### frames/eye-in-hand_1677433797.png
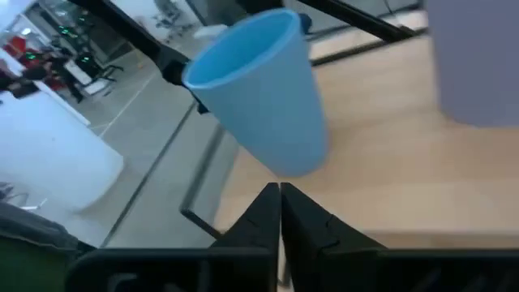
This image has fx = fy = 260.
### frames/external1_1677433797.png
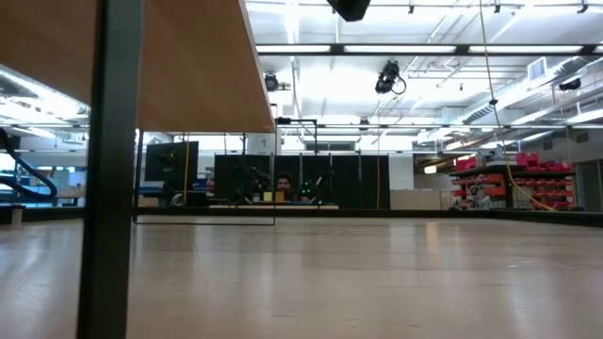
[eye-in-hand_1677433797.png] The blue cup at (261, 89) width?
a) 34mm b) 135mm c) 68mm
c)

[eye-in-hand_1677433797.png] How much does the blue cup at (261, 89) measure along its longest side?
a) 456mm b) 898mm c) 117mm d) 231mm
c)

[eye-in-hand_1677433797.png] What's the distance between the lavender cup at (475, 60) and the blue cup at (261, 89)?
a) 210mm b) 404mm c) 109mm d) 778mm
c)

